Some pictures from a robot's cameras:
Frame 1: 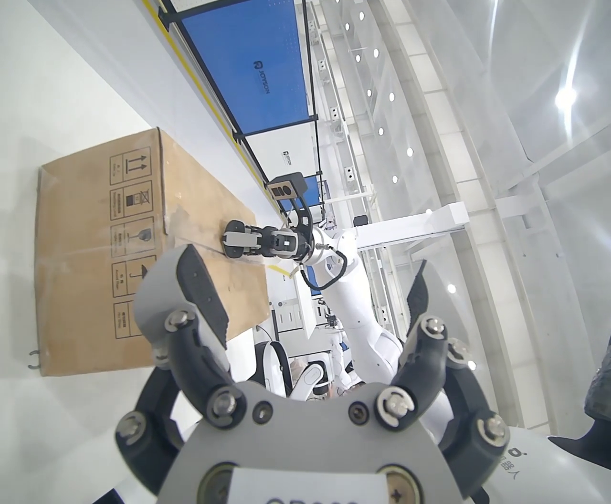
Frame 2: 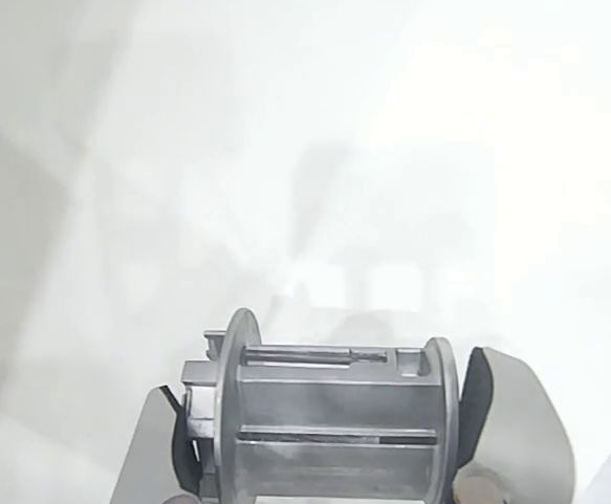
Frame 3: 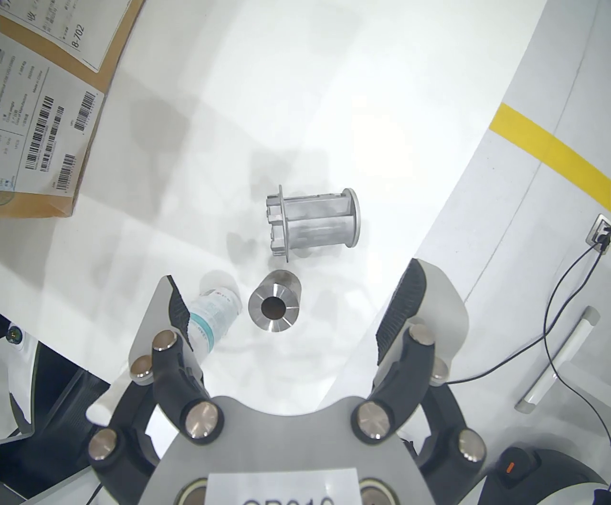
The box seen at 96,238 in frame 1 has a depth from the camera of 0.22 m.
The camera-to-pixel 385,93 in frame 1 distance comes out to 5.69 m.
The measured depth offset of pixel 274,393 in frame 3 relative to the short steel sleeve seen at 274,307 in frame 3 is 0.07 m.
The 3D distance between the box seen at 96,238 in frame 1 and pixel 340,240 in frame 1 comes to 0.36 m.
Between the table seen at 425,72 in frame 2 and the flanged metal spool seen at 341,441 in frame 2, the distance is 0.13 m.
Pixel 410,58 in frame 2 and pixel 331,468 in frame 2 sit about 0.14 m from each other.
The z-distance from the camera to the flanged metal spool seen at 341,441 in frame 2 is 0.10 m.
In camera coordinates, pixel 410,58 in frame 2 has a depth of 0.18 m.
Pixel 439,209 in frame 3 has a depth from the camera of 0.19 m.
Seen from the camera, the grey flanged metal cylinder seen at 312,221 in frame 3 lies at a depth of 0.15 m.
